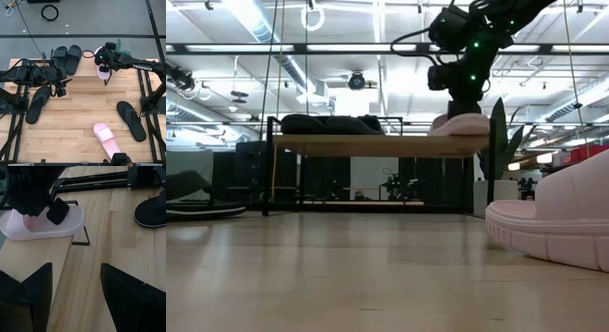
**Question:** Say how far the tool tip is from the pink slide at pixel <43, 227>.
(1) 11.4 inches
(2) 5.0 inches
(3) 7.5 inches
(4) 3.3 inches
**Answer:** 1

